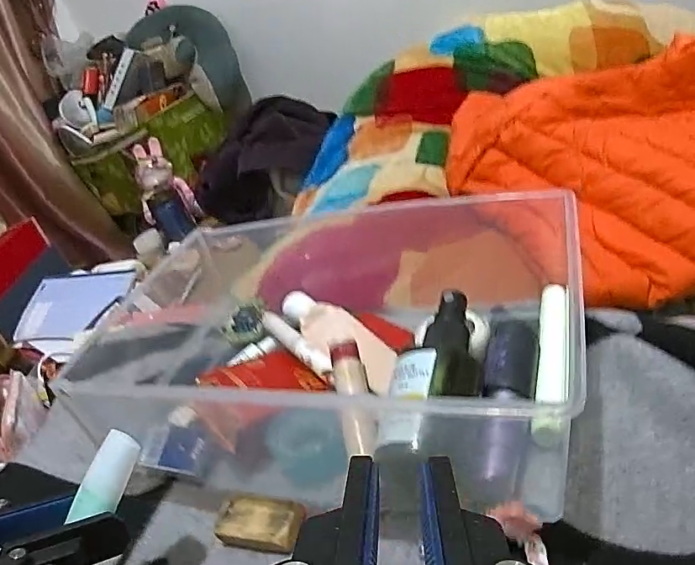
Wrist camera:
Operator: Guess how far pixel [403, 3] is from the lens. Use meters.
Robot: 1.564
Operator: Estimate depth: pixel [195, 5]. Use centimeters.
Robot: 175.3
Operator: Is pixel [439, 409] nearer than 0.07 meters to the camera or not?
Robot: no
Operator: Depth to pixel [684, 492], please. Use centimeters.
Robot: 16.9
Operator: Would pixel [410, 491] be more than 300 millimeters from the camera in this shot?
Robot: no
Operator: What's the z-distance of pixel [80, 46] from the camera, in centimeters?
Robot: 183.0
